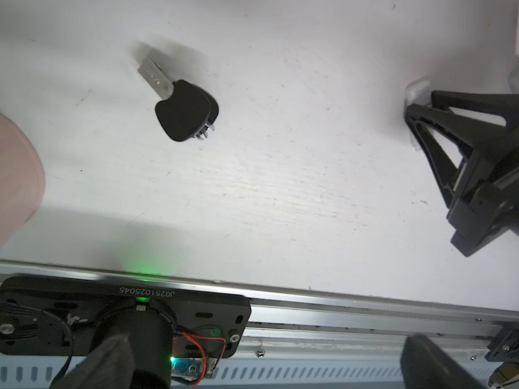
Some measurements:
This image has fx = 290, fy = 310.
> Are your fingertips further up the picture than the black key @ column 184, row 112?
No
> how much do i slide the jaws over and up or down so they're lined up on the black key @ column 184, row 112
Left by 4.8 centimeters / up by 5.0 centimeters
